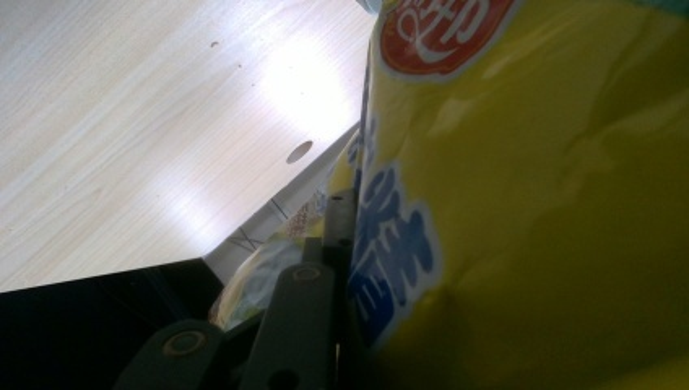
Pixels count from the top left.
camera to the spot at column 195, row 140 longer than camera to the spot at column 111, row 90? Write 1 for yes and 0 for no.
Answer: 1
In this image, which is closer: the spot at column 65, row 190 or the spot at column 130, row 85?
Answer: The spot at column 130, row 85
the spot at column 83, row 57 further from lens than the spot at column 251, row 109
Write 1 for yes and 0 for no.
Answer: 0
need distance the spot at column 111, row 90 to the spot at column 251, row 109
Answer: About 4.9 in
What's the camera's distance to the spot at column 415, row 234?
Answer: About 2.7 in
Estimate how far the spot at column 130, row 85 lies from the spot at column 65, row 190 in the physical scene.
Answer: About 4.5 in
